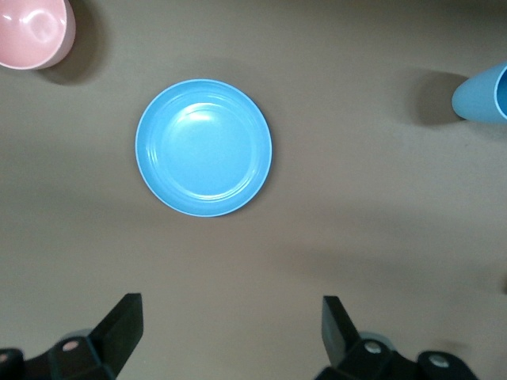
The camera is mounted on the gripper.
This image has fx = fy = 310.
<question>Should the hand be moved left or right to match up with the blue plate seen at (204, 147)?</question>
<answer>left</answer>
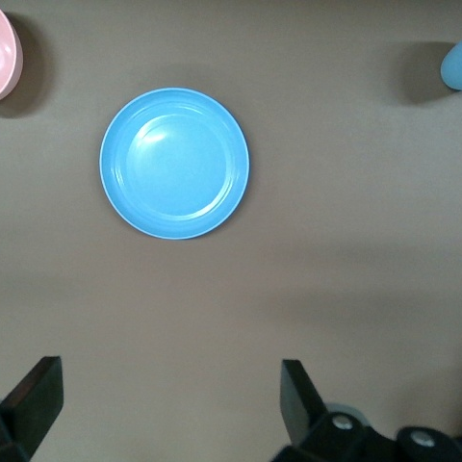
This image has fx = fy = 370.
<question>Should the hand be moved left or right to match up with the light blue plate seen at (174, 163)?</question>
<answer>left</answer>
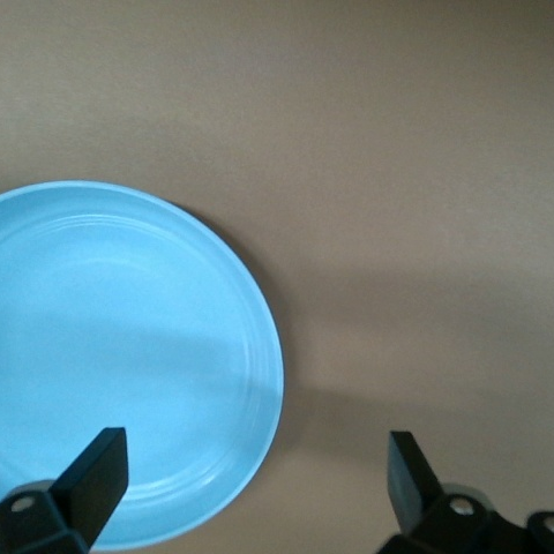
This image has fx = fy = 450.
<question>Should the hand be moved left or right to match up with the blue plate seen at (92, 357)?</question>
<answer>left</answer>
